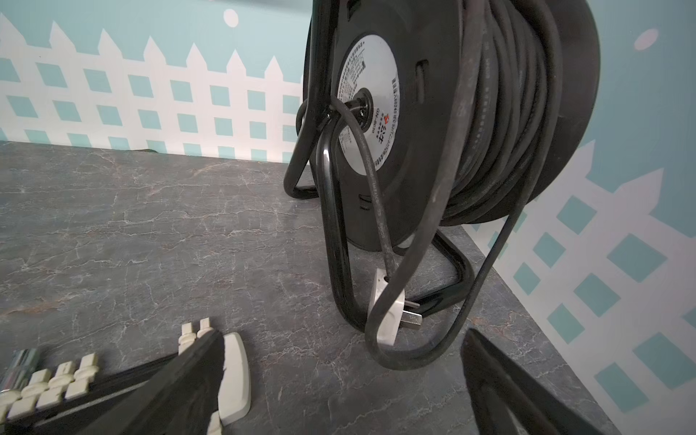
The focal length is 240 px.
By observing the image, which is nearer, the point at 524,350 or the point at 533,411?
the point at 533,411

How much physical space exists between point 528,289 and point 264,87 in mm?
481

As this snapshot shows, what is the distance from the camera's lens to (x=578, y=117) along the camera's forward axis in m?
0.124

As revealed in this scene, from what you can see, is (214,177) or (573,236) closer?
(573,236)

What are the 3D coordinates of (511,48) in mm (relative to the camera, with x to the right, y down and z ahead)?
(81, -72, 116)

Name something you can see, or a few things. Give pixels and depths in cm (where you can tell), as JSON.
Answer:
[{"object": "black cable reel", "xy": [452, 112]}, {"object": "black peg holder", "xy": [98, 389], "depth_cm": 15.2}]

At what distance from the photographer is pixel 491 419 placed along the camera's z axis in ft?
0.257

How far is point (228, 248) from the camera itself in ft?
0.923

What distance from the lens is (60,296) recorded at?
0.690 feet

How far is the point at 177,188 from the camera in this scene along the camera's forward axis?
1.182 feet

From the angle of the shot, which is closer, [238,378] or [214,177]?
[238,378]

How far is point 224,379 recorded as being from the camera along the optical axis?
0.166m

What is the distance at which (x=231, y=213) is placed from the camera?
331 millimetres

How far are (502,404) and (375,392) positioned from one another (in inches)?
5.38

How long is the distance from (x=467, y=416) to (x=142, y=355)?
24.9cm

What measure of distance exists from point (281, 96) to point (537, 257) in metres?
0.447

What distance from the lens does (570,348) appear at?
248 mm

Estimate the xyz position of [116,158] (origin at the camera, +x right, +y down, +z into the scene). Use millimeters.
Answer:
(-371, -81, 400)
